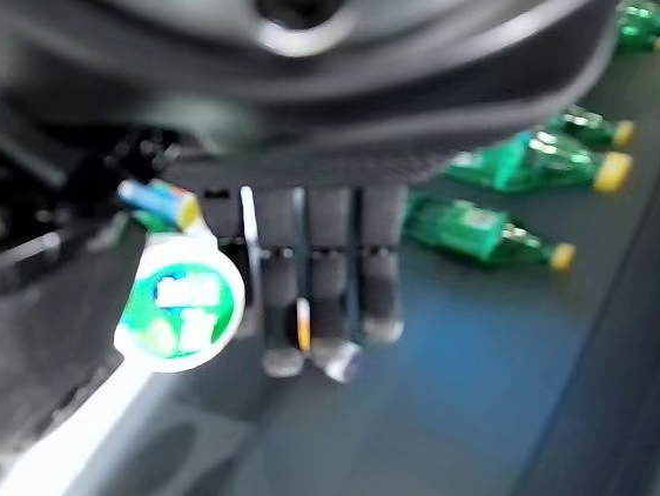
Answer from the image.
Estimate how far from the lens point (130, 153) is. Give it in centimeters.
Approximately 6.4 cm
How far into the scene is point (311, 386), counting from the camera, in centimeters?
Approximately 48.7 cm
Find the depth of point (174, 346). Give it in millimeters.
Approximately 118 mm
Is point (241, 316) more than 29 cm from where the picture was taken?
No
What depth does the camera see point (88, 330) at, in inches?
Approximately 3.0 in
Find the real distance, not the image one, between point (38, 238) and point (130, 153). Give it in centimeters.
Approximately 2.2 cm
